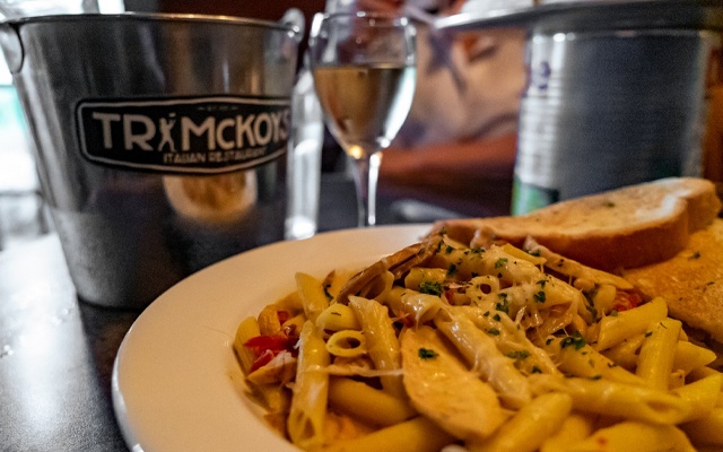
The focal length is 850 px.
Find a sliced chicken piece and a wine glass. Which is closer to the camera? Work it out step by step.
Sliced chicken piece: at (447, 387), depth ≈ 33.9 cm
Wine glass: at (363, 88), depth ≈ 54.4 cm
Comparison: 33.9 < 54.4
Answer: sliced chicken piece
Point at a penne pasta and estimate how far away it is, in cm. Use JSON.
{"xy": [381, 341], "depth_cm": 36.7}
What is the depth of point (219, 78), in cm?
44.2
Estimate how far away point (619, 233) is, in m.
0.481
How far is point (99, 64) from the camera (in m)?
0.418
